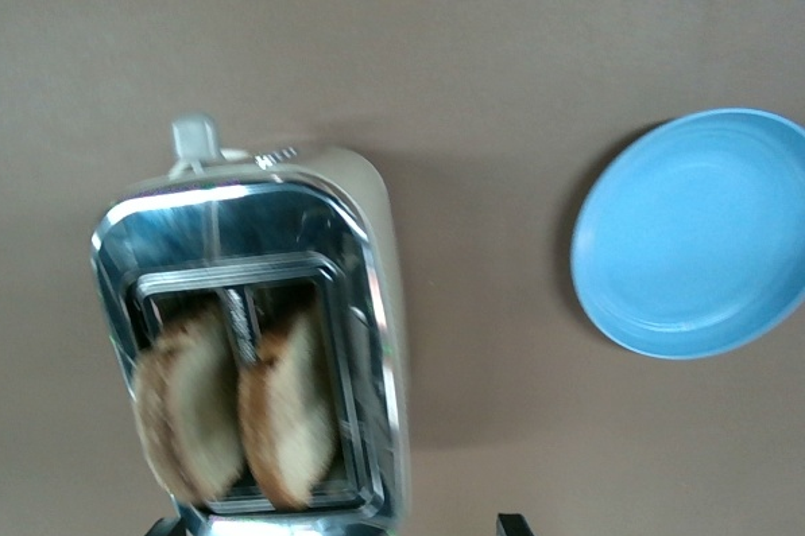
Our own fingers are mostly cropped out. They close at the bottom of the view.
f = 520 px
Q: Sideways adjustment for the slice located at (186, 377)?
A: left 8.7 centimetres
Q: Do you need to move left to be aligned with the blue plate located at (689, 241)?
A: no
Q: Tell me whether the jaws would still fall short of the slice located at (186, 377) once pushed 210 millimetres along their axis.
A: no
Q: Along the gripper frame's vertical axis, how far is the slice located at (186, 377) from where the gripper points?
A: up 2.8 centimetres
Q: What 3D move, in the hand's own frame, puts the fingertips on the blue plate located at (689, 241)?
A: right 26.4 centimetres; up 11.0 centimetres; forward 26.9 centimetres
